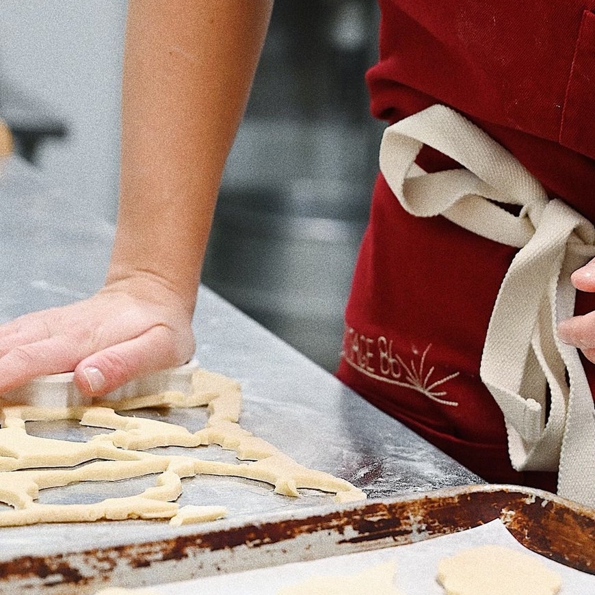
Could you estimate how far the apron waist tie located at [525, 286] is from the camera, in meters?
Looks like 1.190 meters.
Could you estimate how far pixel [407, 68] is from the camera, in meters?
Looks like 1.258 meters.
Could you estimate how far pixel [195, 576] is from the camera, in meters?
Looks like 0.997 meters.
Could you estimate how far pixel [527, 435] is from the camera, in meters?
Looks like 1.197 meters.
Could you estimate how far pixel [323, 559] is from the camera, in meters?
Looks like 1.028 meters.
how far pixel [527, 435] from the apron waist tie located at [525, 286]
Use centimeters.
~8.6 centimeters
